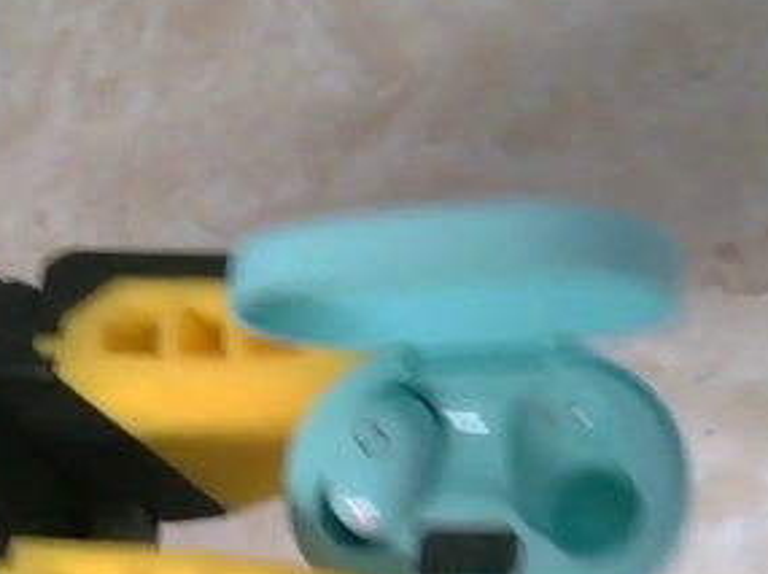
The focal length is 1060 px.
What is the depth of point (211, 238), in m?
0.523
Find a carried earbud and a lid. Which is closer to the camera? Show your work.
Carried earbud: at (381, 470), depth ≈ 15.0 cm
Lid: at (483, 273), depth ≈ 12.5 cm
Comparison: 12.5 < 15.0
Closer to the camera: lid
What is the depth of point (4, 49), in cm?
66.4
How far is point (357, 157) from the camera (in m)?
0.475
